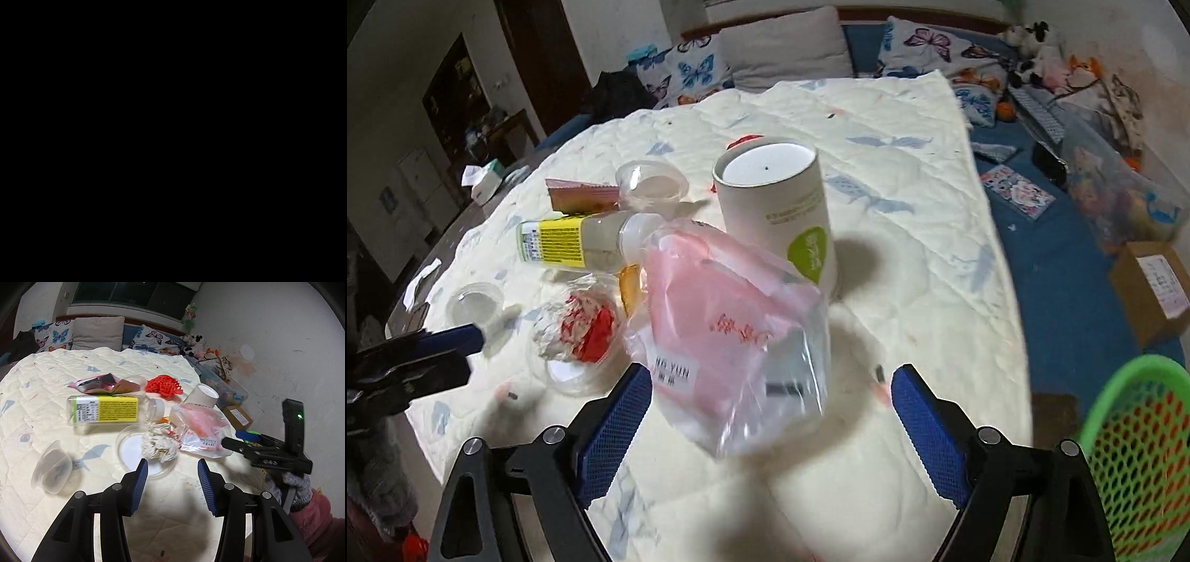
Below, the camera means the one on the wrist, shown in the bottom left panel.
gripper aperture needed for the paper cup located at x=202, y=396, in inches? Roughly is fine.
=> 2 inches
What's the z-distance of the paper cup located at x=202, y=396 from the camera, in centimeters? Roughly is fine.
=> 25 centimeters
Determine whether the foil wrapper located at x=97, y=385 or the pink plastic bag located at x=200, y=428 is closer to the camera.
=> the foil wrapper
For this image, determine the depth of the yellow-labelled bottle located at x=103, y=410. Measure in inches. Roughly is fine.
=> 7 inches
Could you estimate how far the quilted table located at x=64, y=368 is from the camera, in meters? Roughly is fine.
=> 0.27 meters
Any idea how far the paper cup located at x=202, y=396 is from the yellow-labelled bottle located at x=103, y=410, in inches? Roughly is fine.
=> 7 inches
